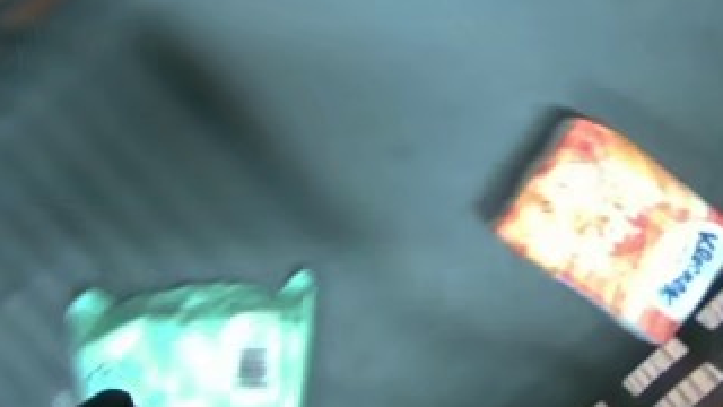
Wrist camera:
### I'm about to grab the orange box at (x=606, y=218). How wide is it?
5 cm

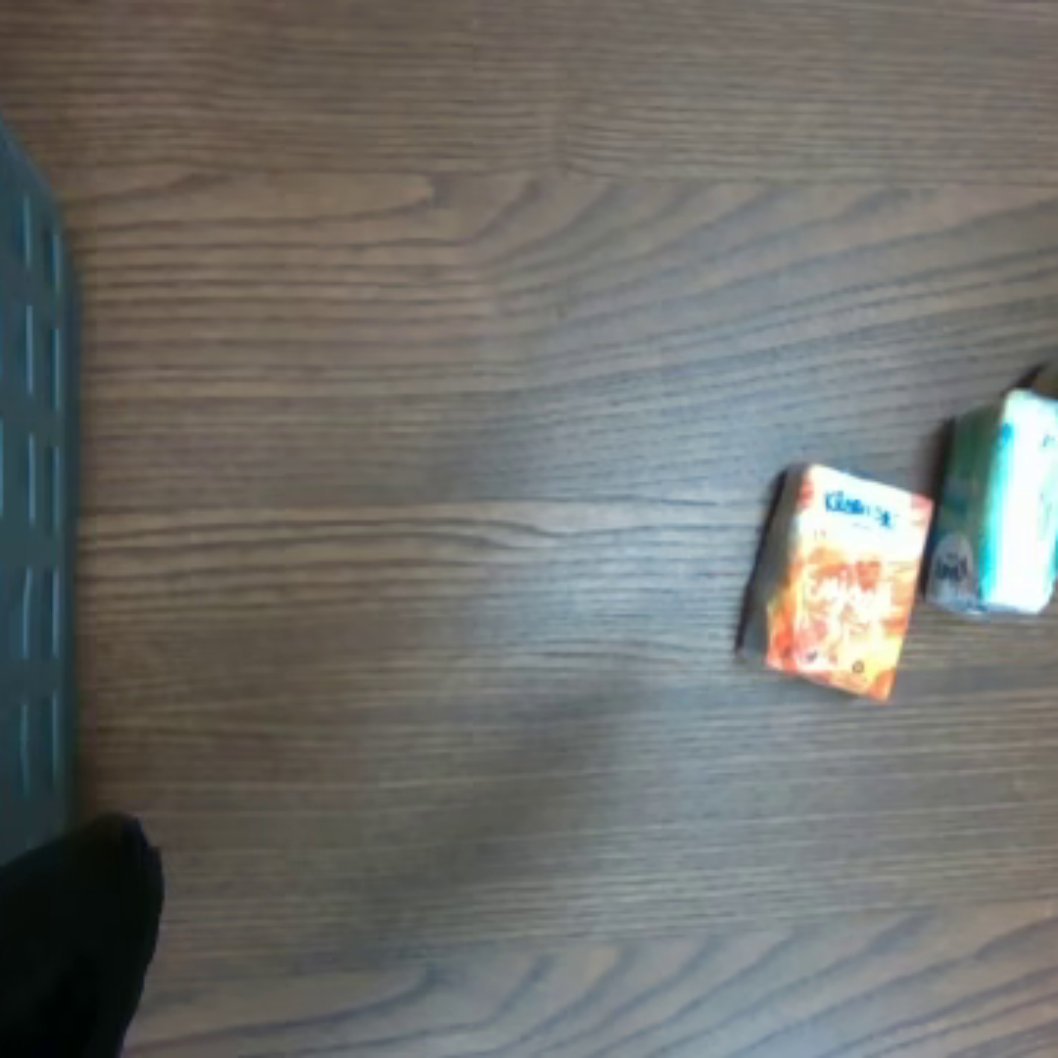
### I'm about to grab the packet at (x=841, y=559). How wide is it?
6 cm

